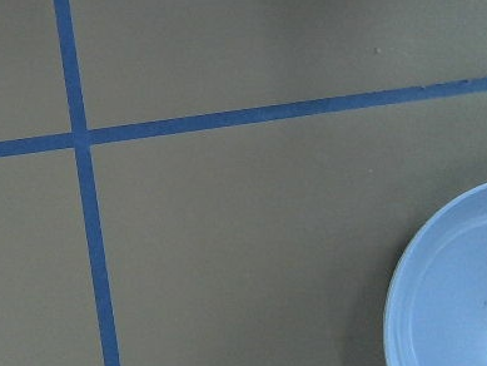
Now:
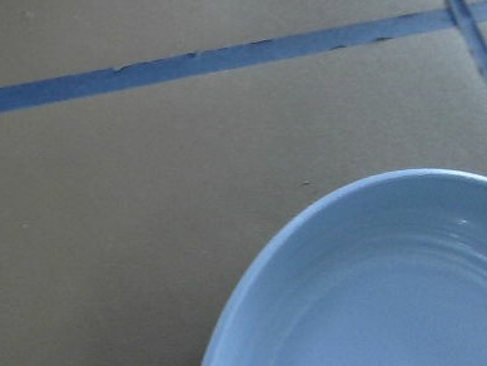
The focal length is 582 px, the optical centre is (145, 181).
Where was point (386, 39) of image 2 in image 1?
out of view
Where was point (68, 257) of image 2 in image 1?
[431, 188]
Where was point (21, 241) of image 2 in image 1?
[408, 175]
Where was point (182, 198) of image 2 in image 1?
out of view
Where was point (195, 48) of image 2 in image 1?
out of view
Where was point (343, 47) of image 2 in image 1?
out of view
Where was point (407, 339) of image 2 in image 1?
out of view
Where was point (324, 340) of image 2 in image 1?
out of view
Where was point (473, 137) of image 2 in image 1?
out of view
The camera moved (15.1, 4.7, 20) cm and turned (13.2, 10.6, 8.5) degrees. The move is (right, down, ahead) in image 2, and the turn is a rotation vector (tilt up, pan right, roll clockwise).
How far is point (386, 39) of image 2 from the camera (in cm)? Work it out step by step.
Same point in image 1: out of view, so can't triangulate
Depth by eye ~ 27.7 cm
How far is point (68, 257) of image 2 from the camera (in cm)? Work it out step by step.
Same point in image 1: (431, 188)
Lens distortion: small
Without the rotation = (431, 188) rotated by (-13.2, -10.6, -8.5) degrees = (319, 286)
Parallax in x = 319 - 68 = 251 px
Pixels from centre = 319 - 145 = 174 px
Depth = (focal length * move right - pixels from centre * move ahead) / parallax = (582 * 15.1 - 174 * 20) / 251 = (8788.2 - 3480) / 251 = 5308.2 / 251 = 21.1 cm
